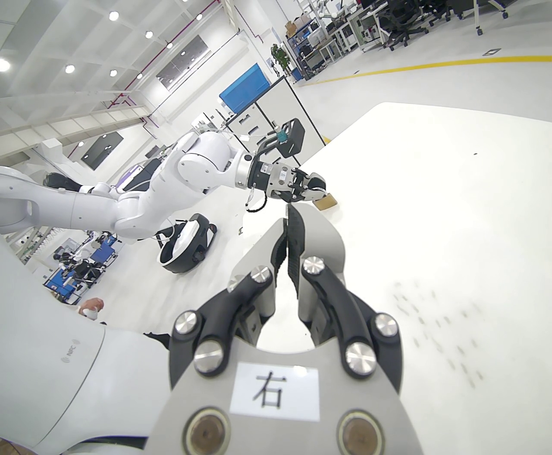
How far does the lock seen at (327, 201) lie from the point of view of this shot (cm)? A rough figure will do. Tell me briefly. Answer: Roughly 44 centimeters.
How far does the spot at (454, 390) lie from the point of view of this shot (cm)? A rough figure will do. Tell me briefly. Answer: Roughly 17 centimeters.
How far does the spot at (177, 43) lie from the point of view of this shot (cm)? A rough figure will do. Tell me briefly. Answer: Roughly 533 centimeters.
